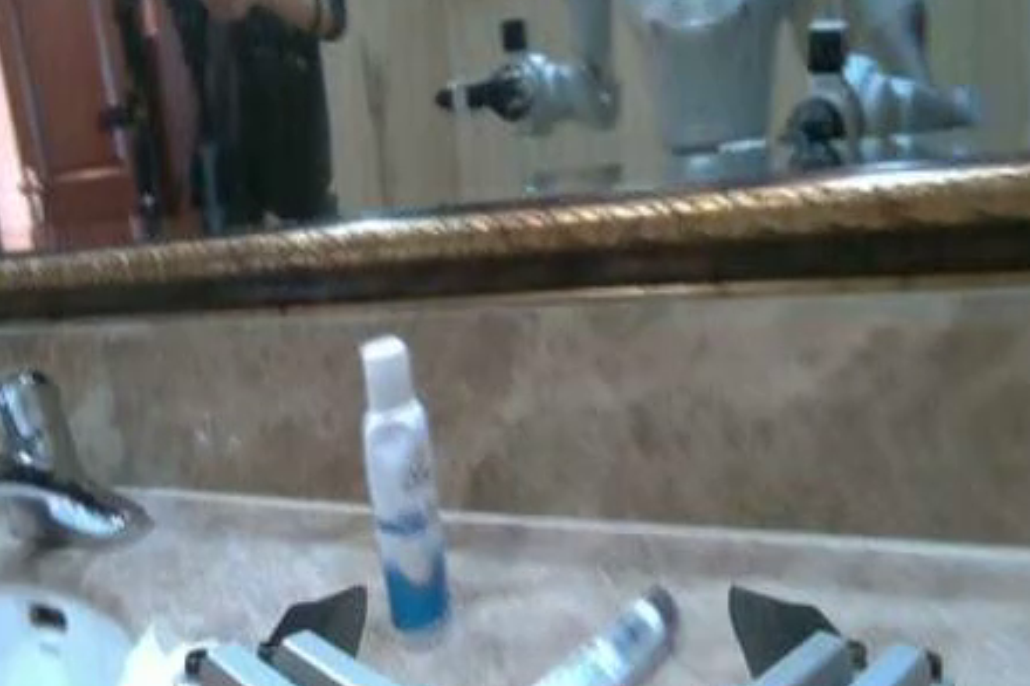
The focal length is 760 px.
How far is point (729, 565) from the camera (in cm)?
48.8
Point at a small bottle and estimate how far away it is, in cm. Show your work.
Location: (396, 429)
Edge pixels: (371, 491), (434, 482)
Apparent size = √((434 − 371)² + (491 − 482)²) = 64 px
Real size ≈ 3.7 cm
Distance = focal length × real size ÷ apparent size = 760 × 3.7 ÷ 64 = 43.9 cm
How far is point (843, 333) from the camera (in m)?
0.466
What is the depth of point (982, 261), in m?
0.431
